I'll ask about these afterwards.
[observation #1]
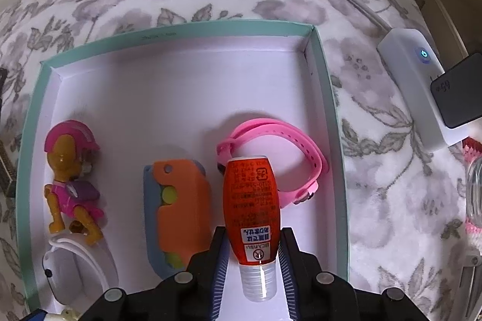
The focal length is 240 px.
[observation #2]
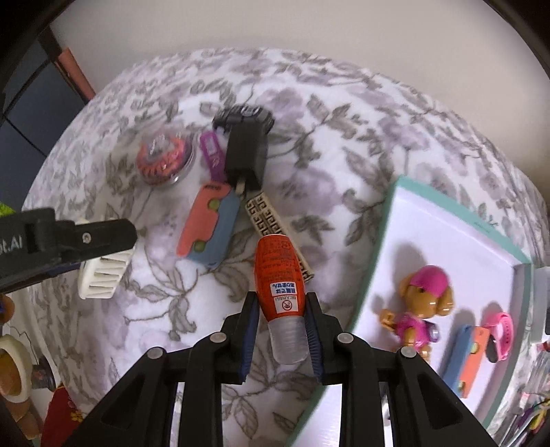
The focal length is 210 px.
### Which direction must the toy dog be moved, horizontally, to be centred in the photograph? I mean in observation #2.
left

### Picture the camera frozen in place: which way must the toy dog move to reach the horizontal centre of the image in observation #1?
right

